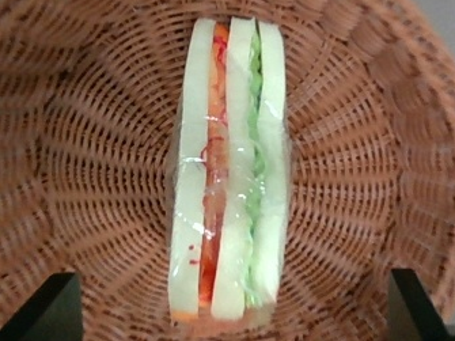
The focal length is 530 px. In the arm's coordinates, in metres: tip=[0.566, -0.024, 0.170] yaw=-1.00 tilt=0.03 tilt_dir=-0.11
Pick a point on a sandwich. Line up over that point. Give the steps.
Sandwich: pixel (230, 170)
Spot straight below the gripper: (275, 197)
Error right in the picture: about -0.020 m
Error up in the picture: about 0.013 m
Picture right, in the arm's axes = (cos(yaw), sin(yaw)) = (cos(-1.00), sin(-1.00)) = (0.540, -0.841)
Picture up, in the arm's axes = (-sin(yaw), cos(yaw)) = (0.841, 0.540)
Move = error right * picture right + error up * picture up = -0.020 * (0.540, -0.841) + 0.013 * (0.841, 0.540) = (0.000, 0.024) m
Target = tip + move = (0.566, -0.024) + (0.000, 0.024) = (0.566, 0.000) m
Length of the move = sqrt(0.000^2 + 0.024^2) = 0.024 m
Lined up to begin with (within 0.02 m)? 0.024 >= 0.02, so no
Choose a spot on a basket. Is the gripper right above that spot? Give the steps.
Basket: pixel (31, 110)
Spot straight below the gripper: (275, 197)
Error right in the picture: about -0.143 m
Error up in the picture: about 0.030 m
Picture right, in the arm's axes = (cos(yaw), sin(yaw)) = (cos(-1.00), sin(-1.00)) = (0.540, -0.841)
Picture up, in the arm's axes = (-sin(yaw), cos(yaw)) = (0.841, 0.540)
Move = error right * picture right + error up * picture up = -0.143 * (0.540, -0.841) + 0.030 * (0.841, 0.540) = (-0.052, 0.136) m
Target = tip + move = (0.566, -0.024) + (-0.052, 0.136) = (0.514, 0.112) m
Length of the move = sqrt((-0.052)^2 + 0.136^2) = 0.146 m
Lined up (within 0.02 m)? 0.146 >= 0.02, so no
